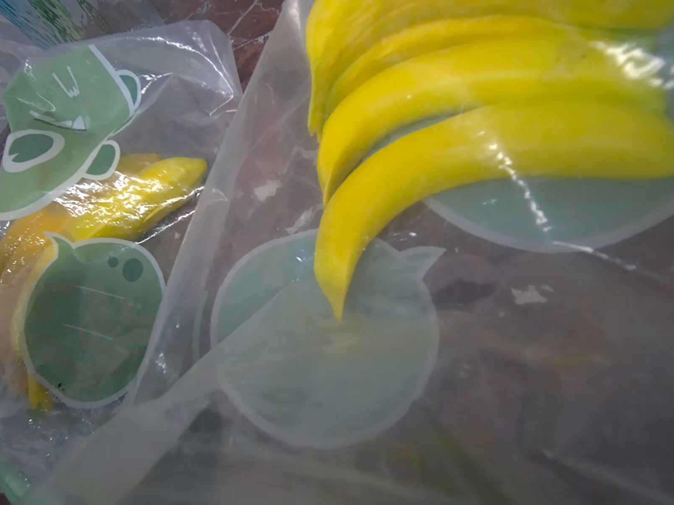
> Is the banana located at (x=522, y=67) positioned to the right of the end effector? Answer yes or no.
yes
> With the camera as the reference point, is the bag located at (x=121, y=106) farther or closer than the banana?
farther
> Compared to the bag located at (x=121, y=106), does the banana lie to the left or the right in this wrist-camera image?
right
> Down or up — which way should the gripper shift in the frame to retreat from the bag located at (x=121, y=106)?
down
